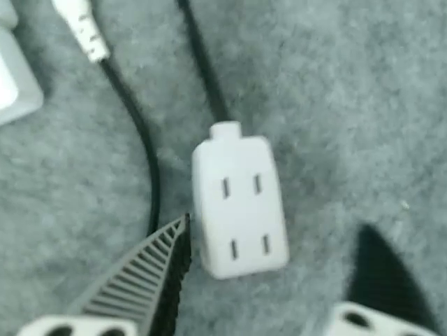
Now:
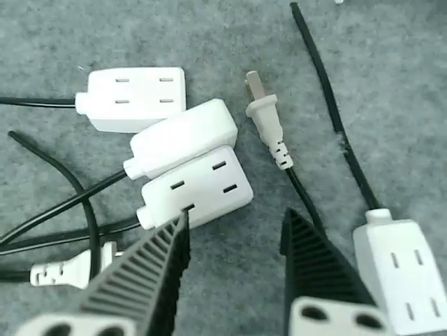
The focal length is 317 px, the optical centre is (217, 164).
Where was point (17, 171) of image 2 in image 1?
out of view
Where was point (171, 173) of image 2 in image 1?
out of view
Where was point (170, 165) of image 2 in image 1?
out of view
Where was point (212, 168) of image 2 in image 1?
out of view
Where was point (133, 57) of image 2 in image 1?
out of view
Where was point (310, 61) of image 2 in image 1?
out of view
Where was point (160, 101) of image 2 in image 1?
out of view
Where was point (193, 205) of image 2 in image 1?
out of view
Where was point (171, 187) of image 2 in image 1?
out of view
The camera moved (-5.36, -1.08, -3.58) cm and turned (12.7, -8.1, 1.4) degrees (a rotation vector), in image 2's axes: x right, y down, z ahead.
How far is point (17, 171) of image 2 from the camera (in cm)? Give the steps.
In image 1: out of view, so can't triangulate
Depth by eye: about 14.4 cm
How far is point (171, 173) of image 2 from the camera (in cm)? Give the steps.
In image 1: out of view, so can't triangulate
Depth by eye: about 13.0 cm
